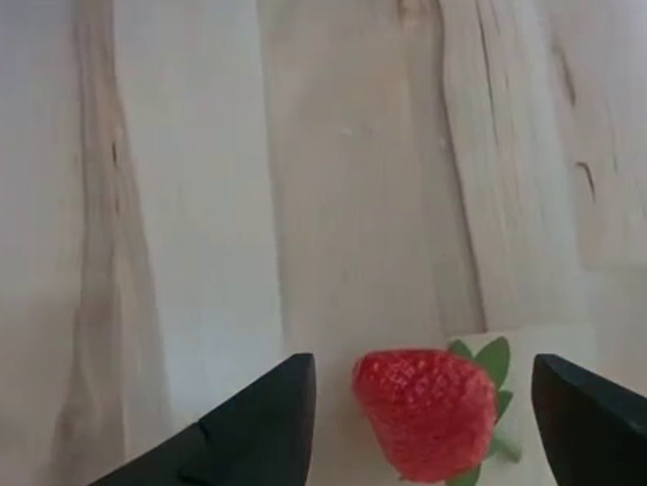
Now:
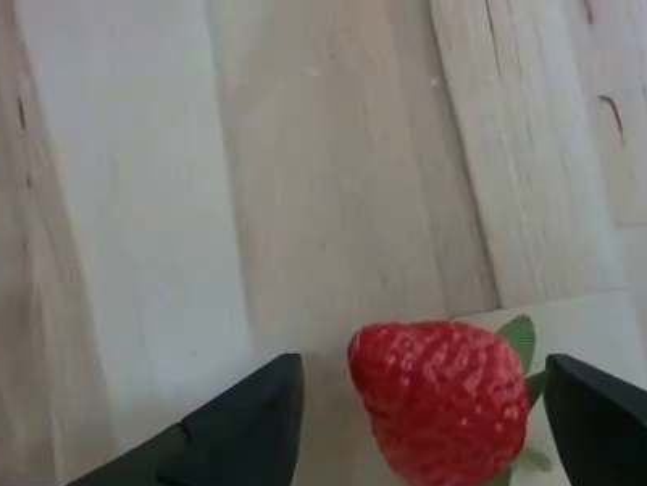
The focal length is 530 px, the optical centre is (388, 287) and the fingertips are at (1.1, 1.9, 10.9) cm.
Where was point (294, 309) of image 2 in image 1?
[320, 324]
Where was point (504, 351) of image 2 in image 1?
[479, 375]
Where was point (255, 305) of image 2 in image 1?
[289, 318]
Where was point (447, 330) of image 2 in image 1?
[434, 358]
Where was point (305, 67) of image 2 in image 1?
[340, 126]
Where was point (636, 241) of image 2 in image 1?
[600, 281]
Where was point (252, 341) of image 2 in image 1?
[285, 346]
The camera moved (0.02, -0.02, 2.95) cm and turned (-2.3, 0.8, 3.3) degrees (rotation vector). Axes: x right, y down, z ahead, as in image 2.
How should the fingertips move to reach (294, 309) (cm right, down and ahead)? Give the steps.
In image 1: (320, 324)
Lens distortion: small
With the camera's turn undone = (320, 324) rotated by (2.3, -0.8, -3.3) degrees = (314, 307)
Shift in x = 314 - 294 = 20 px
Pixels from centre = 314 - 388 = -74 px
Depth = (focal length * move right - pixels from centre * move ahead) / shift = (530 * 0.02 - (-74) * 2.95) / 20 = (10.6 - (-218.3)) / 20 = 228.9 / 20 = 11.4 cm
Right of the camera = (x - centre x) * depth / focal length = (294 - 388) * 11.4 / 530 = -2.0 cm
Down from the camera = (y - centre y) * depth / focal length = (309 - 287) * 11.4 / 530 = 0.5 cm
Offset = (right, down, depth) - fingertips = (-2.0, 0.5, 11.4) - (1.1, 1.9, 10.9) = (-3.1, -1.4, 0.5) cm
Is that point where the fingertips would close? maybe
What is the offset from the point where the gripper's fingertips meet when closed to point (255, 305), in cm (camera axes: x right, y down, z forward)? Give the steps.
In image 1: (289, 318)
Lens distortion: small
With the camera's turn undone = (289, 318) rotated by (2.3, -0.8, -3.3) degrees = (283, 303)
Shift in x = 283 - 255 = 28 px
Pixels from centre = 283 - 388 = -105 px
Depth = (focal length * move right - pixels from centre * move ahead) / shift = (530 * 0.02 - (-105) * 2.95) / 28 = (10.6 - (-309.75)) / 28 = 320.35 / 28 = 11.4 cm
Right of the camera = (x - centre x) * depth / focal length = (255 - 388) * 11.4 / 530 = -2.9 cm
Down from the camera = (y - centre y) * depth / focal length = (305 - 287) * 11.4 / 530 = 0.4 cm
Offset = (right, down, depth) - fingertips = (-2.9, 0.4, 11.4) - (1.1, 1.9, 10.9) = (-4.0, -1.5, 0.5) cm
Is that point where the fingertips would close? maybe
